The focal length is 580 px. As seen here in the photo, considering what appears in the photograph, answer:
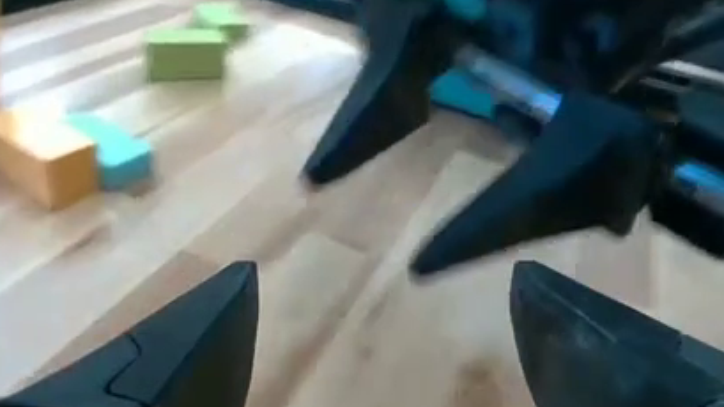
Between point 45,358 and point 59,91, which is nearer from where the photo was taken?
point 45,358

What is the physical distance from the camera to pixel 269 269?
278 mm

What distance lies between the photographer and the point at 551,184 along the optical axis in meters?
0.180

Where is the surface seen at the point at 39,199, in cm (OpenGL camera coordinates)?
(-16.5, 0.2, -28.6)

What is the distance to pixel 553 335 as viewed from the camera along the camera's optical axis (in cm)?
9.2

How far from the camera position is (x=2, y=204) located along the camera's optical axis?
284 mm

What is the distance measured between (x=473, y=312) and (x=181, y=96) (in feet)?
0.862

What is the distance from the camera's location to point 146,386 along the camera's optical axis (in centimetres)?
6.1

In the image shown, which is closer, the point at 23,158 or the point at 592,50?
the point at 592,50

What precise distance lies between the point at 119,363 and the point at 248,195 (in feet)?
0.866

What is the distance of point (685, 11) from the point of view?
0.216m

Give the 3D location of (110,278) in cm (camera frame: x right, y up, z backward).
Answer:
(-11.4, -3.4, -25.6)

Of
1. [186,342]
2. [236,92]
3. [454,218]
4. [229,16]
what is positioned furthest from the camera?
[229,16]

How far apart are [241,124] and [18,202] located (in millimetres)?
152

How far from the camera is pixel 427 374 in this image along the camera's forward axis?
243 mm

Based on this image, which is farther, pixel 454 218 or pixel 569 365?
pixel 454 218

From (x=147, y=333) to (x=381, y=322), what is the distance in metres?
0.196

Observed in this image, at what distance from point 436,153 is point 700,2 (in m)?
0.207

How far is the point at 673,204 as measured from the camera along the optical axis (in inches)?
7.48

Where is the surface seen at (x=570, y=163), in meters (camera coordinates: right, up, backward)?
(0.064, 0.012, -0.179)

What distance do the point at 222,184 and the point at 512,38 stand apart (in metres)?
0.186

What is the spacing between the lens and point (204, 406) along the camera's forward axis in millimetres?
74

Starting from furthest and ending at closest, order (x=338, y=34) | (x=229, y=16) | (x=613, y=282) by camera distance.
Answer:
(x=338, y=34), (x=229, y=16), (x=613, y=282)
